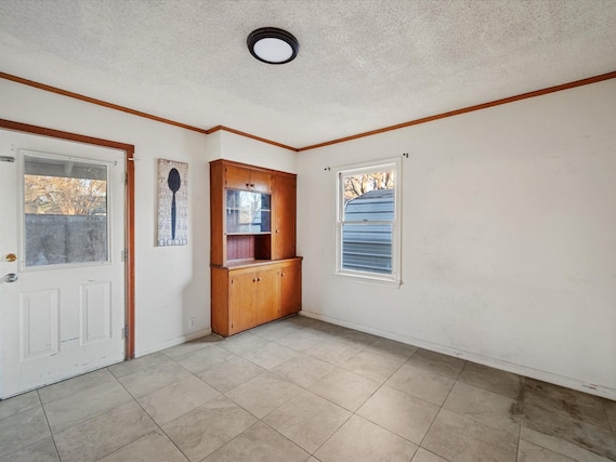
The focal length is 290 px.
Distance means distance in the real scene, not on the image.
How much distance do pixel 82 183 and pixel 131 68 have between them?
1228 mm

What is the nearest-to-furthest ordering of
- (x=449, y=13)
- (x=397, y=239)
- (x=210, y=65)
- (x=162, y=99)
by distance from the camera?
1. (x=449, y=13)
2. (x=210, y=65)
3. (x=162, y=99)
4. (x=397, y=239)

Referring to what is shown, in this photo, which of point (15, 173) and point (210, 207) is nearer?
point (15, 173)

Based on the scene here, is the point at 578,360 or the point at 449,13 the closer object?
the point at 449,13

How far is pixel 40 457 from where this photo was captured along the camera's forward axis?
1825 millimetres

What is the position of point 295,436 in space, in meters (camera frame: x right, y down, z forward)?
(-0.08, 1.38, 1.93)

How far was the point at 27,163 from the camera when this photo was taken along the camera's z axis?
255 centimetres

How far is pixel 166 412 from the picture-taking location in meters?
2.22

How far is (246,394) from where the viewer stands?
7.96ft

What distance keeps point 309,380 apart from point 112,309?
83.1 inches

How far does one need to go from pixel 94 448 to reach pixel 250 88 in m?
2.86

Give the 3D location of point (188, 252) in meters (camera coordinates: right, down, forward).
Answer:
(-1.45, 0.26, 3.58)

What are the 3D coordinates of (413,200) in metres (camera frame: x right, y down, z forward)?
(1.24, -0.36, 3.33)

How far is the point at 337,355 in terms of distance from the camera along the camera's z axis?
3112mm

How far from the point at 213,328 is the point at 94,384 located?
52.8 inches

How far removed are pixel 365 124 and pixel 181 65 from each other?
206cm

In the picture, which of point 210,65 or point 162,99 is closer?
point 210,65

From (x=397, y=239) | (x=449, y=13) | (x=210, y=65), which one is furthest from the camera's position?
(x=397, y=239)

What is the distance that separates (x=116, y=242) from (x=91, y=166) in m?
0.78

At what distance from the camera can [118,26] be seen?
1819 mm

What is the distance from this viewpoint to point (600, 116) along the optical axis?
7.44 feet

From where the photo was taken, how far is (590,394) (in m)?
2.29

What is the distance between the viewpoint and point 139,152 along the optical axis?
3.18 m
